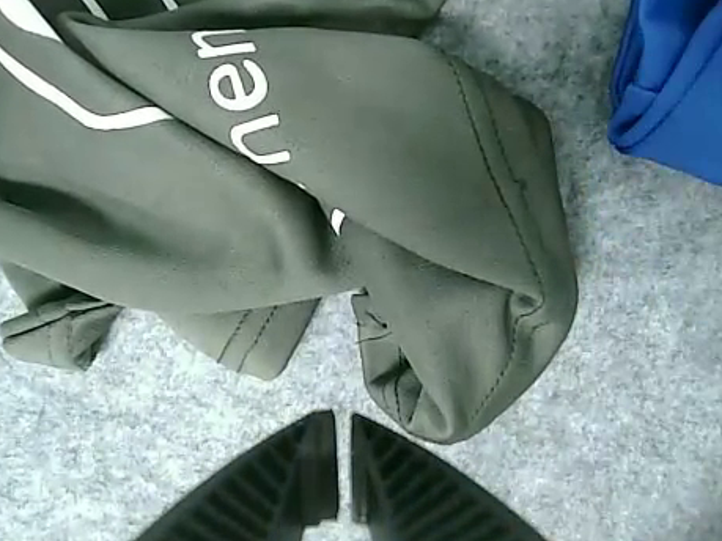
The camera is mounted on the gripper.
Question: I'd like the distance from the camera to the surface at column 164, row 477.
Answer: 23.6cm or so.

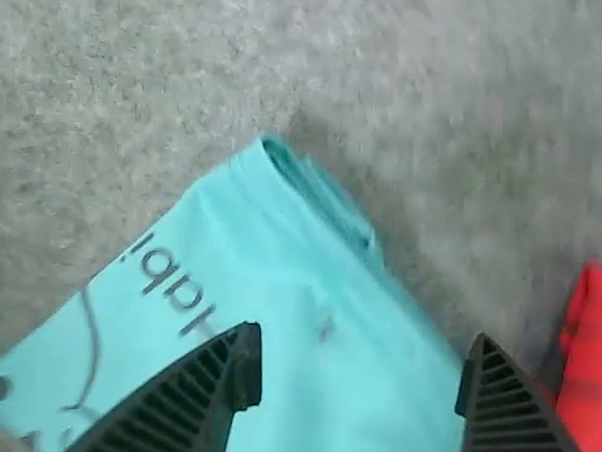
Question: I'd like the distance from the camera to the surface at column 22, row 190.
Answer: 24.4cm or so.

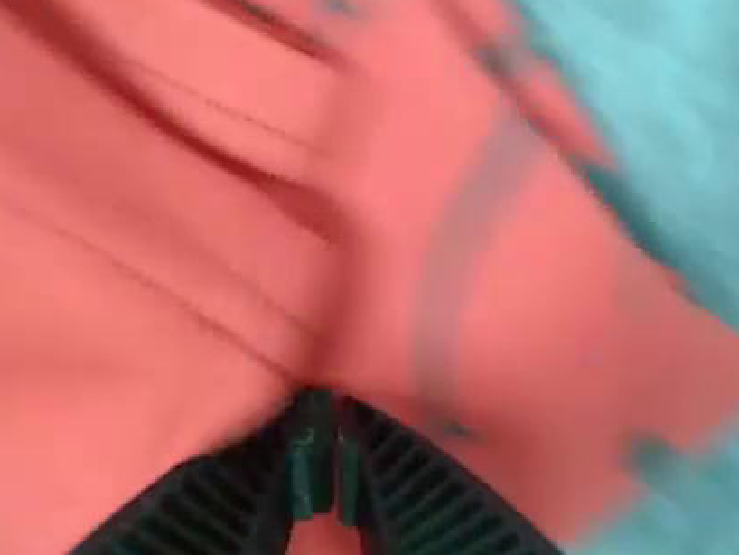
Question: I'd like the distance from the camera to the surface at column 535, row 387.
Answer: 13.4cm or so.

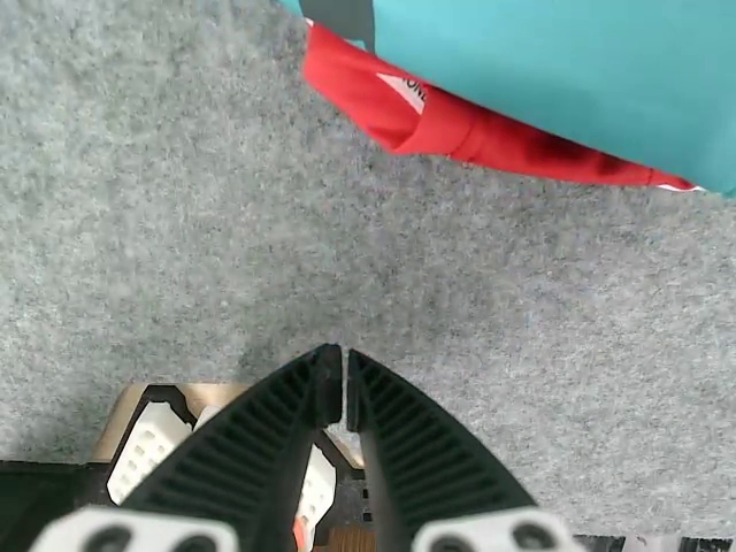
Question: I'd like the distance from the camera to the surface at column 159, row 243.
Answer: 21.4cm or so.

